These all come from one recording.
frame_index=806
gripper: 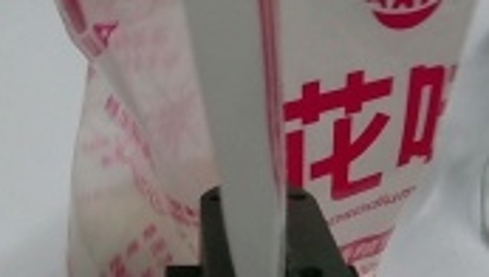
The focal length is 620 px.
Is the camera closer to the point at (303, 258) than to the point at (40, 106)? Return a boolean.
true
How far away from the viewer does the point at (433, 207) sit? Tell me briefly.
0.294 meters.
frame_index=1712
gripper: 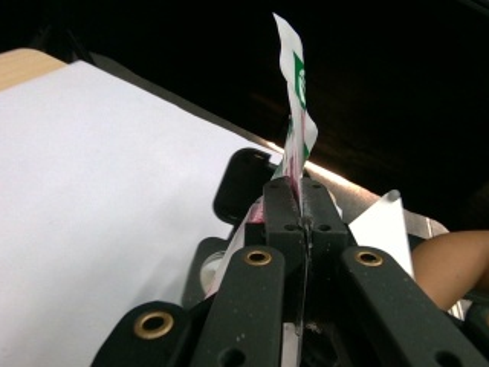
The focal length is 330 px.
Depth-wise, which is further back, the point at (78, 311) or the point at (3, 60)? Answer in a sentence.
It's the point at (3, 60).
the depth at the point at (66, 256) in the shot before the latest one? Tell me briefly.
Looks like 0.248 meters.
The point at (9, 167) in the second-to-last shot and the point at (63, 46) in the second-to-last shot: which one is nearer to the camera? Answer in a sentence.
Pretty sure it's the point at (9, 167) in the second-to-last shot.
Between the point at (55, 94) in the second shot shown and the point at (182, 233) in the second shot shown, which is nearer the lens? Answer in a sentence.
It's the point at (182, 233) in the second shot shown.
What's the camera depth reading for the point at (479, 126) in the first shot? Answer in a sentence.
The camera is 0.357 meters from the point at (479, 126) in the first shot.
